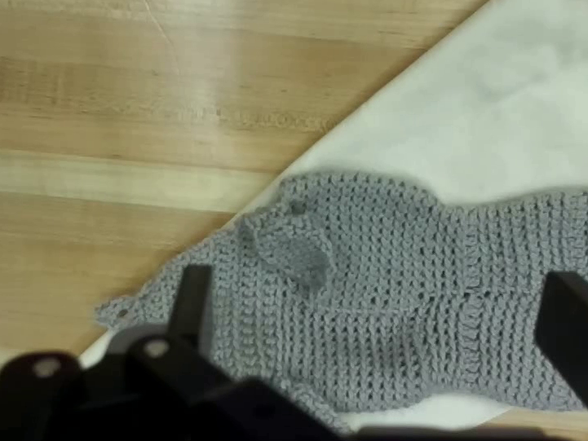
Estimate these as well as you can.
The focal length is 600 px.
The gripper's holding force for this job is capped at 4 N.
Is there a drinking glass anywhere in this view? No, there is no drinking glass in view.
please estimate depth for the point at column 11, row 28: About 32.3 cm
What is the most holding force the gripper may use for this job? 4 N
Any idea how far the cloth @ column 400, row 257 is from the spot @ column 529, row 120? About 10.6 cm
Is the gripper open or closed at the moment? It's open
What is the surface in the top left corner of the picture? A wooden surface
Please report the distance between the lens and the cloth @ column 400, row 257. About 35.4 cm
